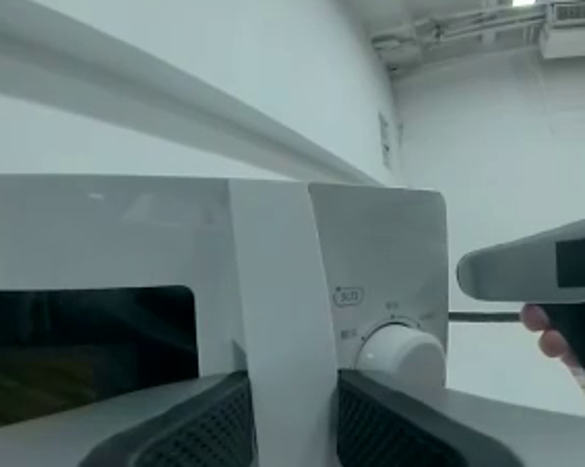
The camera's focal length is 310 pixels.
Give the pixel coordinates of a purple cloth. can't see any purple cloth
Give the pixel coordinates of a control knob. column 402, row 356
